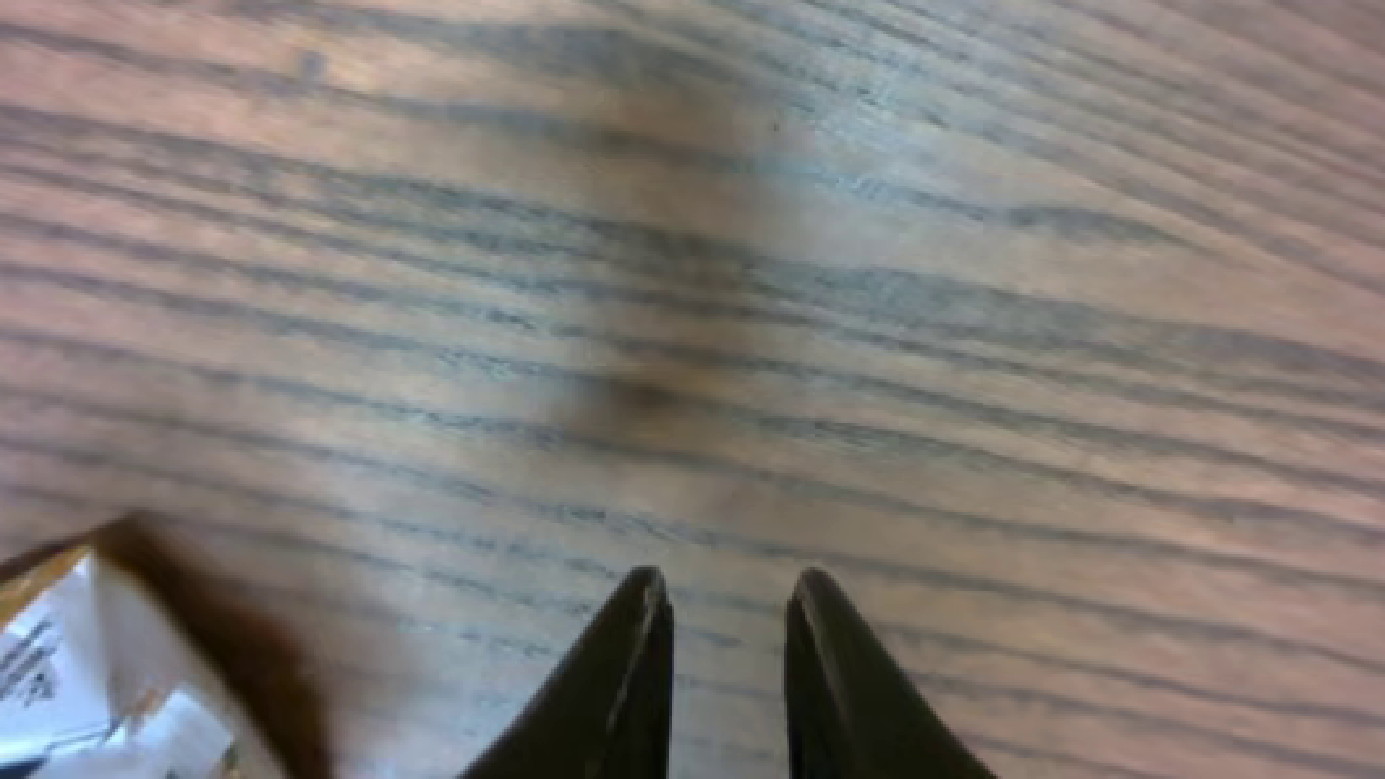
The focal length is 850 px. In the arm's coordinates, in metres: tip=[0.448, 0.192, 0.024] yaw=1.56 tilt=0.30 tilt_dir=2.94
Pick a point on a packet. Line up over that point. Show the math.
Packet: pixel (56, 683)
Going straight down, the gripper lands at: (712, 518)
Offset right in the picture ≈ -0.087 m
Offset up in the picture ≈ -0.017 m
Picture right, in the arm's axes = (cos(yaw), sin(yaw)) = (cos(1.56), sin(1.56)) = (0.011, 1.000)
Picture up, in the arm's axes = (-sin(yaw), cos(yaw)) = (-1.000, 0.011)
Move = offset right * picture right + offset up * picture up = -0.087 * (0.011, 1.000) + (-0.017) * (-1.000, 0.011) = (0.016, -0.087) m
New position = tip + move = (0.448, 0.192) + (0.016, -0.087) = (0.464, 0.105) m
Distance to move = sqrt(0.016^2 + (-0.087)^2) = 0.088 m
Lined up before the move (within 0.02 m)? 0.088 >= 0.02, so no
